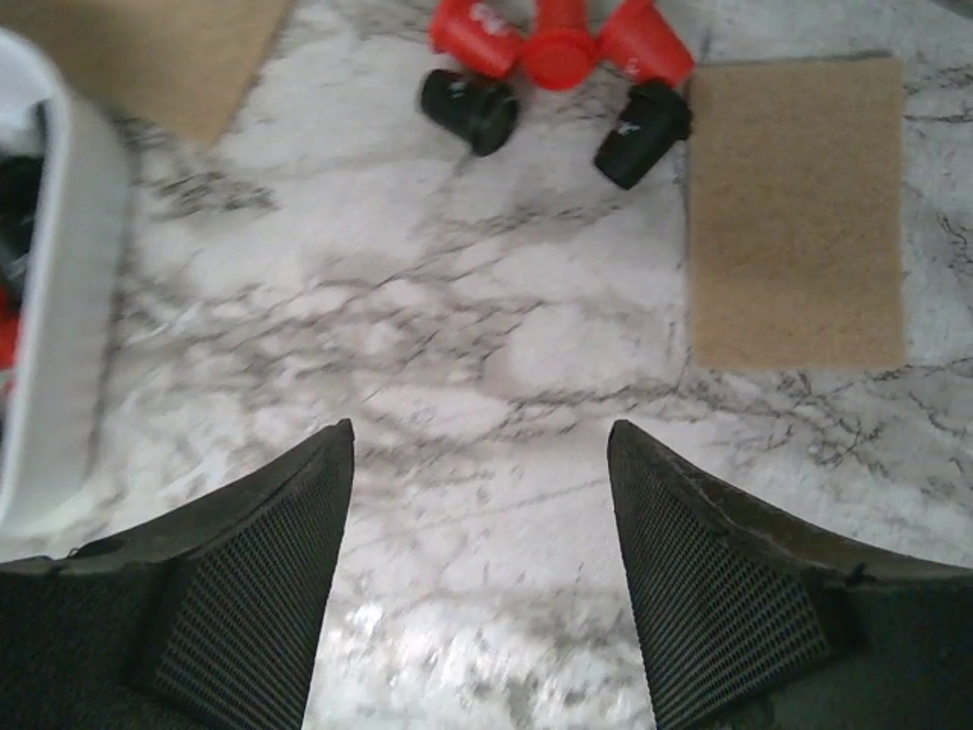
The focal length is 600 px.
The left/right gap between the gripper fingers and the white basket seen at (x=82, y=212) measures one hundred eighty-five millimetres left.
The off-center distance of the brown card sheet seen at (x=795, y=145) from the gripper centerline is one hundred fifty-four millimetres right.
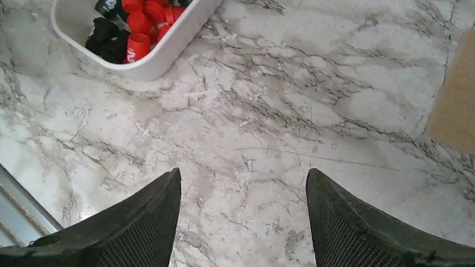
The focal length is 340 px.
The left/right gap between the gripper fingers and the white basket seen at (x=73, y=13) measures two hundred twenty-one millimetres left.
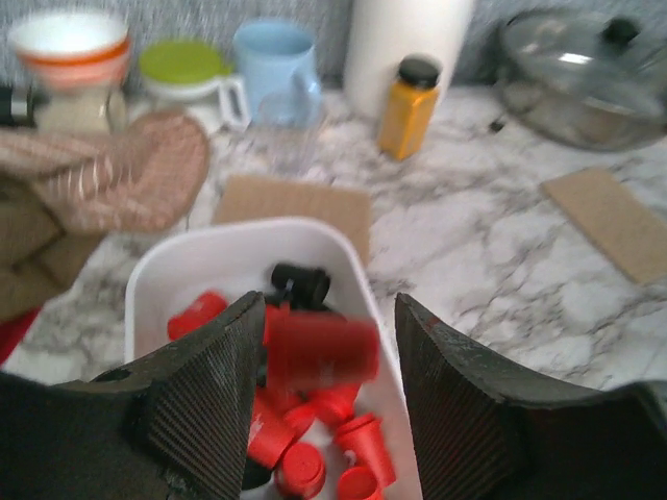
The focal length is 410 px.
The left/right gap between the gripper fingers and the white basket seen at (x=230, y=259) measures seventy-seven millimetres left.
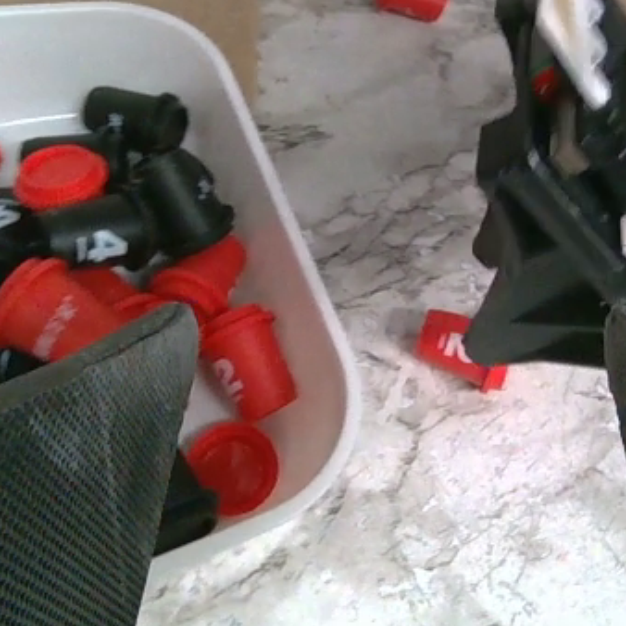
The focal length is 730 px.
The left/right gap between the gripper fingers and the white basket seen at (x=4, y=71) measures one hundred seventy-eight millimetres left.
